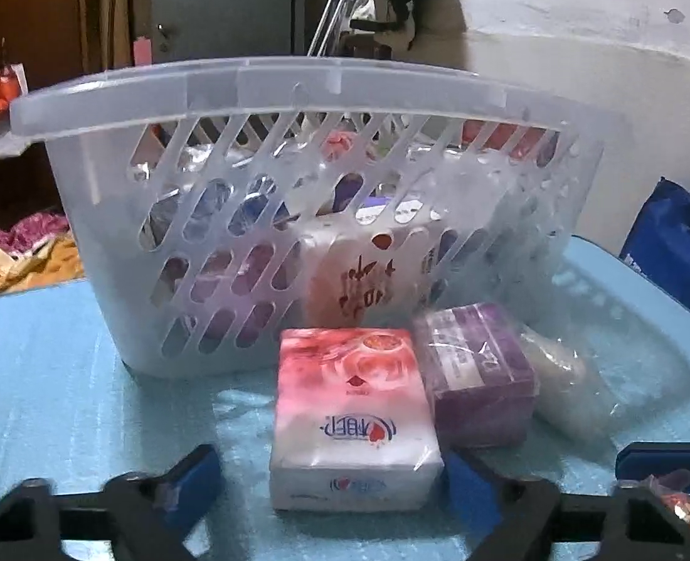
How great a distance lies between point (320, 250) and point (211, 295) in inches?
1.86

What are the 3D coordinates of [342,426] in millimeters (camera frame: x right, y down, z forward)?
(-1, 46, 144)

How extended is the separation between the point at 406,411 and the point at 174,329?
0.101 meters

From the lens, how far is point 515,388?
0.159 m

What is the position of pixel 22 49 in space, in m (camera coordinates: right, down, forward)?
(-1.431, -1.129, 1.571)

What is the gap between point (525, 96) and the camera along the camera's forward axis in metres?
0.166

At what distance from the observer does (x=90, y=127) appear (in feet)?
0.411

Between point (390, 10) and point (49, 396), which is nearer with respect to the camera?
point (49, 396)

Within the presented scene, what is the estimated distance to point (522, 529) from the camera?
0.073 meters

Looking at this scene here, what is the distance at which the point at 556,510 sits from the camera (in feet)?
0.266

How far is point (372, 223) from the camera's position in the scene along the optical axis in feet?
0.627

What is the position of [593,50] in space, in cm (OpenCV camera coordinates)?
(46.8, -45.4, 72.2)

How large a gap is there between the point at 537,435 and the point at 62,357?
23.1cm

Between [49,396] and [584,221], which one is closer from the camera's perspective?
[49,396]

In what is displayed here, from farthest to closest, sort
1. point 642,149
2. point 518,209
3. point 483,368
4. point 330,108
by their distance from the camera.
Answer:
point 642,149 → point 518,209 → point 483,368 → point 330,108

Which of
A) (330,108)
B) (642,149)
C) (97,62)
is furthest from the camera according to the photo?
(97,62)

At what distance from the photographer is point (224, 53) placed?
7.499 ft

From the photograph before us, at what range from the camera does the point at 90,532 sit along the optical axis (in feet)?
0.254

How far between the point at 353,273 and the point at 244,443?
0.275 ft

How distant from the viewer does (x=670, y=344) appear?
9.94 inches

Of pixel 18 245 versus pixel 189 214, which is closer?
pixel 189 214

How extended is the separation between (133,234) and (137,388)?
0.250ft

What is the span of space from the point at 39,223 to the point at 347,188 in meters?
1.078
